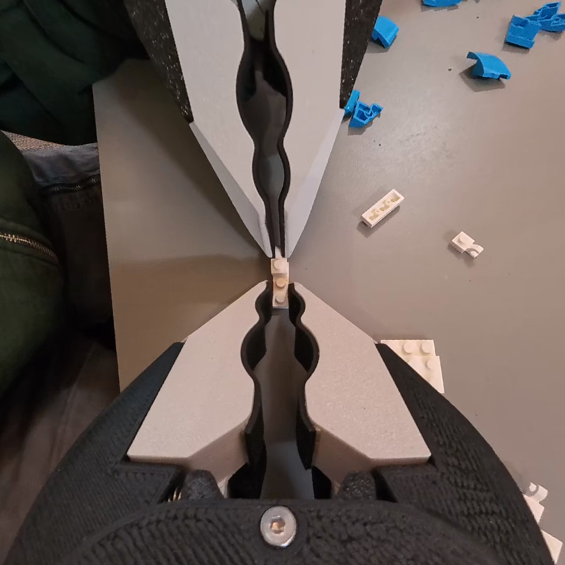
Query: Please tell me whether pixel <376, 387> or pixel <293, 14> is farther from the camera.
Result: pixel <293, 14>
Query: Is pixel <146, 484> nearer the camera than pixel <225, 264>, or is it the reverse?
Result: pixel <146, 484>
Query: Which object has the greater depth, pixel <376, 364> or pixel <321, 101>?
Result: pixel <321, 101>
Query: From the camera, how far is pixel <239, 431> (cm)? Number only.
Result: 6.6
Query: Say how far pixel <146, 484> is from pixel <376, 364>. (in cm) Number only.
Result: 6.3
